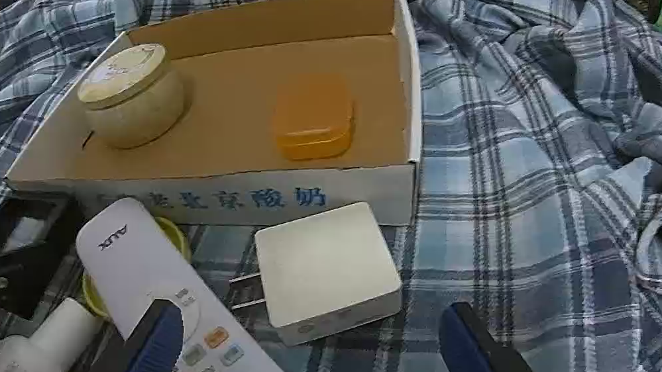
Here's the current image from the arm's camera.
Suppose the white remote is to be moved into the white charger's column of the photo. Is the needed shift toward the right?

yes

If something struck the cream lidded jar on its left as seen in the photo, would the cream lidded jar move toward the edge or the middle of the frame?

the middle

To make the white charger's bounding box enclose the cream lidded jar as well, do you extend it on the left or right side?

left

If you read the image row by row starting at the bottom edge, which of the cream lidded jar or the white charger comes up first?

the white charger

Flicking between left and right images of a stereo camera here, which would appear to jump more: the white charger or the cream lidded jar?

the white charger

